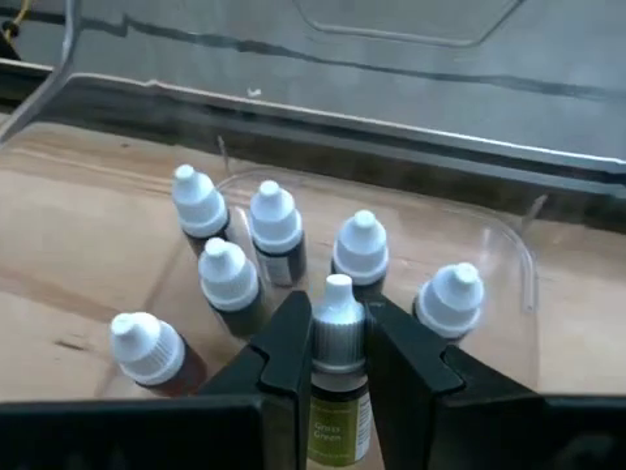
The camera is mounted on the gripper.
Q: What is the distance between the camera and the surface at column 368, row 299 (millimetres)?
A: About 100mm.
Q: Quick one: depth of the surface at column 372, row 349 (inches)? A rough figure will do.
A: Close to 3in.
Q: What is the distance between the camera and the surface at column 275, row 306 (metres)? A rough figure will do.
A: The depth is 0.16m.
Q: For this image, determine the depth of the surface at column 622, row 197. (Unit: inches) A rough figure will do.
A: About 7in from the camera.
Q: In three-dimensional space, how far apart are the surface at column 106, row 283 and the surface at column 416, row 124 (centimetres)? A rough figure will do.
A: Just about 16cm.
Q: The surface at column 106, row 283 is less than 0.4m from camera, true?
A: yep
